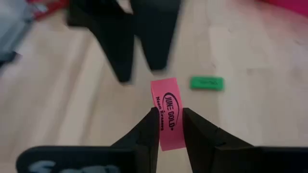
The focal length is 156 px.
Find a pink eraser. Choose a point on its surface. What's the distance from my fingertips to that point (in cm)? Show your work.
Where the fingertips would meet: pixel (169, 113), depth ≈ 10.9 cm
Pink eraser: pixel (166, 106), depth ≈ 10.5 cm
Forward = object depth − fingertip depth = 10.5 − 10.9 = -0.4 cm
Right of the fingertips ≈ -0.2 cm
Down from the fingertips ≈ -0.5 cm
Distance = √(forward² + right² + down²) = √((-0.4)² + (-0.2)² + (-0.5)²) = 0.7 cm
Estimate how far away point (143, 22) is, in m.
0.082
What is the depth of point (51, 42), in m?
0.341
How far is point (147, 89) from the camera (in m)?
0.247
